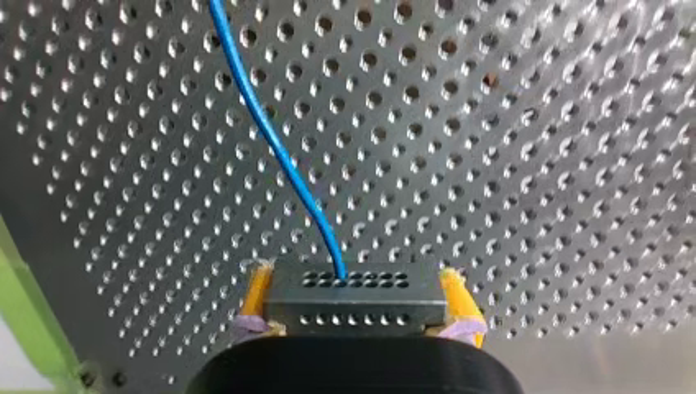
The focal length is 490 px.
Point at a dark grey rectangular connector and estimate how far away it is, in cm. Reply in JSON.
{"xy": [388, 301], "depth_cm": 11.1}
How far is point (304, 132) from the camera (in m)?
0.279
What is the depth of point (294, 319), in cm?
11.4
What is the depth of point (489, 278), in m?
0.318
